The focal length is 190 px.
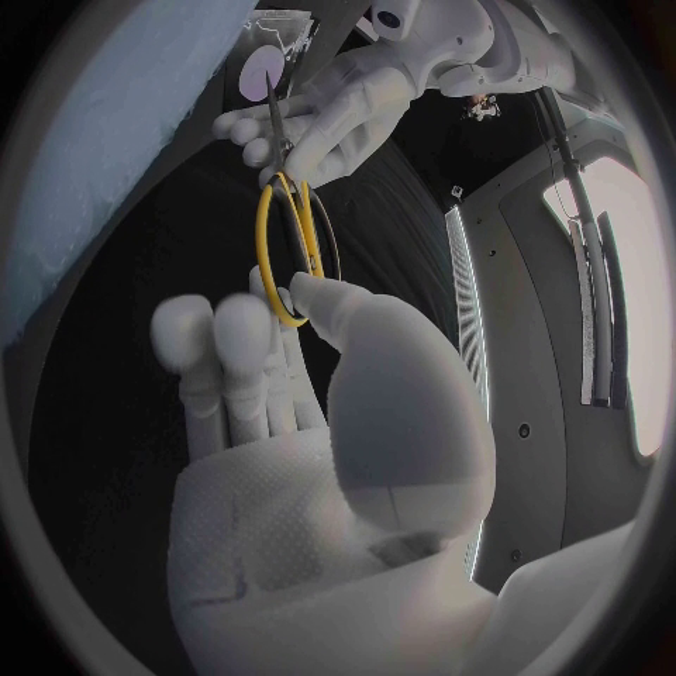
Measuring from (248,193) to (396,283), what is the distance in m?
0.821

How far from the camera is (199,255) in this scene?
0.441 m

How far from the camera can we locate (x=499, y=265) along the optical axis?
4.484 ft

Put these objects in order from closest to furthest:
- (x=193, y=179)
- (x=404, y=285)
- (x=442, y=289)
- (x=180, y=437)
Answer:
(x=180, y=437) → (x=193, y=179) → (x=404, y=285) → (x=442, y=289)

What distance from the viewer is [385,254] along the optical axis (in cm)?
101.3

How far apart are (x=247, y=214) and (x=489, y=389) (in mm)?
1687

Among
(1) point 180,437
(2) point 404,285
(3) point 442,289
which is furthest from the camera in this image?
(3) point 442,289

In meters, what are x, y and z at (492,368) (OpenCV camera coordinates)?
(1.226, 0.194, 1.151)

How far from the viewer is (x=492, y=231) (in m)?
1.533

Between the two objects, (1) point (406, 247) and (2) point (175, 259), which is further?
(1) point (406, 247)

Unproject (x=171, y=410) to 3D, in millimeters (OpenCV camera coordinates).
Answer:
(-380, 139, 339)

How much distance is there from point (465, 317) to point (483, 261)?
58.1 cm

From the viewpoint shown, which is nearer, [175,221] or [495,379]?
[175,221]

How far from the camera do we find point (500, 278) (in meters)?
1.320

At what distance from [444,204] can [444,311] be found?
1.785 meters

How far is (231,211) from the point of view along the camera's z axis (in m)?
0.519

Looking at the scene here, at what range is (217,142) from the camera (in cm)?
51.8

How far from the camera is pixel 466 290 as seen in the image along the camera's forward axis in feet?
5.257

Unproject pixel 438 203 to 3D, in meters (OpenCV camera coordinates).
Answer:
(1.570, -1.584, 2.300)

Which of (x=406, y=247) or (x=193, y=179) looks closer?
(x=193, y=179)

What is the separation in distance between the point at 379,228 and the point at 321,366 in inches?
31.34

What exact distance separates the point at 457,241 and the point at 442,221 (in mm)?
374

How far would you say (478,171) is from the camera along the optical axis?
1715mm
